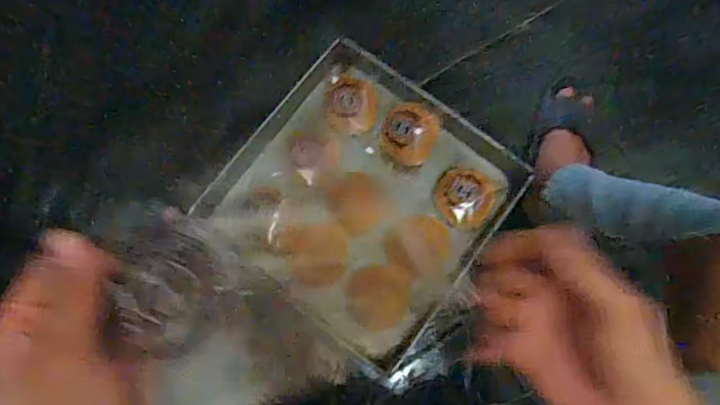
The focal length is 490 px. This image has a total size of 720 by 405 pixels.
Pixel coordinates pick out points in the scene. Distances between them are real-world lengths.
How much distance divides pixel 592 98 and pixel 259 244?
2.001 feet

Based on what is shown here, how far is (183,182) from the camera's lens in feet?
2.880

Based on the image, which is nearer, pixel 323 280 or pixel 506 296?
pixel 506 296

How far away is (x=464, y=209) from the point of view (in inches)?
33.39

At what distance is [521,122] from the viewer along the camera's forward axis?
866 mm

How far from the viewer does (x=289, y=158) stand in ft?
2.856

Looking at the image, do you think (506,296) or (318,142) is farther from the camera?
(318,142)

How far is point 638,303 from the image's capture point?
281 millimetres

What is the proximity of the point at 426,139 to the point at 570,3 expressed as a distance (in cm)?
32.6

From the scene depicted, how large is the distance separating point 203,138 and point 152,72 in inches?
5.30

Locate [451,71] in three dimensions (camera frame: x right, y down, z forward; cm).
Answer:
(16.4, -23.5, 88.2)

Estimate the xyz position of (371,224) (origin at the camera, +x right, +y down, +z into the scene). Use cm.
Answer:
(2.1, 3.8, 87.3)

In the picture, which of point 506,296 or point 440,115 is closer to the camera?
point 506,296

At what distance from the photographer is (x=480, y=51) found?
876mm

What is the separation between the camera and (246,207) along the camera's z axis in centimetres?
83.4

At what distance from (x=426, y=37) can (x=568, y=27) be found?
0.238 meters

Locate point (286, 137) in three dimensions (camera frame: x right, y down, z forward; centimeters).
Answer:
(-13.0, -11.6, 87.4)

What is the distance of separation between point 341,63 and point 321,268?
0.366m

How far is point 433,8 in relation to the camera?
2.845 feet

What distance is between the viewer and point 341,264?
85.4cm

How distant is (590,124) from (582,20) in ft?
0.572
